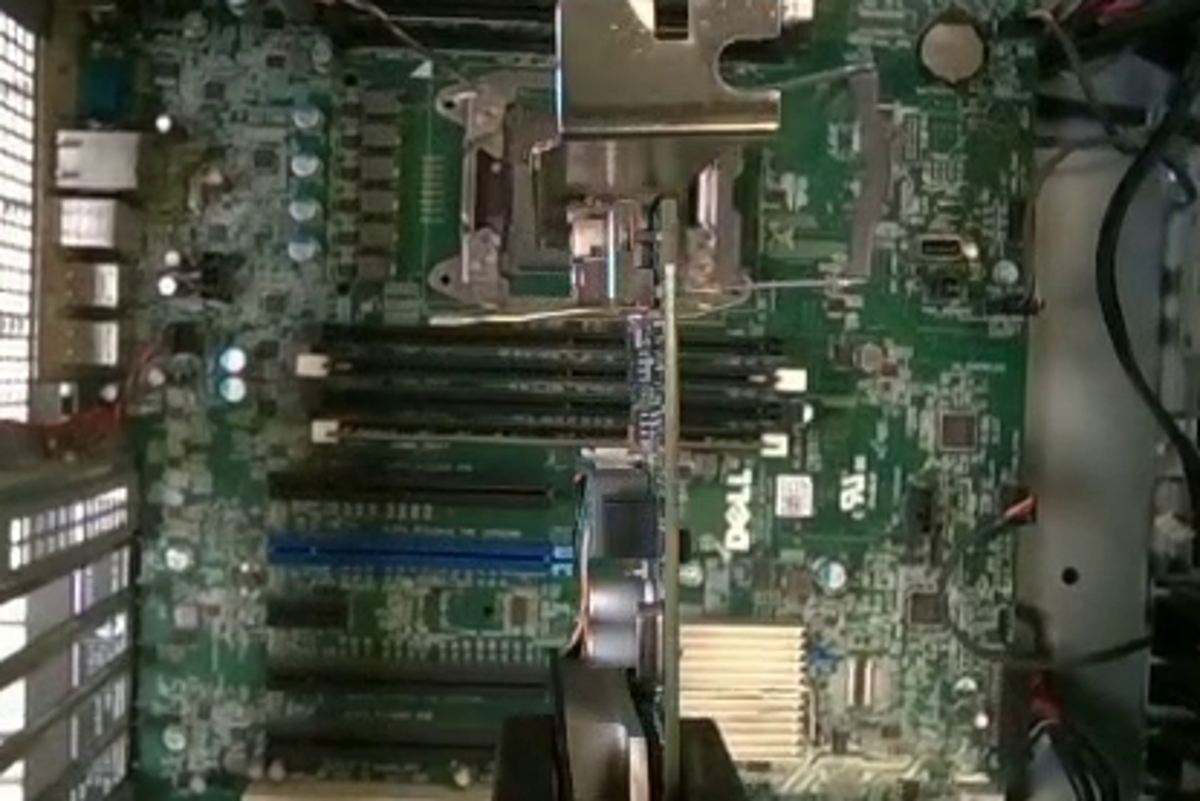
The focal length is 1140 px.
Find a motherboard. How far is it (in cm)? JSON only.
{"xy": [374, 406], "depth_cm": 35.8}
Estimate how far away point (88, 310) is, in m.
0.350
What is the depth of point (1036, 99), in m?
0.369
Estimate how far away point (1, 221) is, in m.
0.304
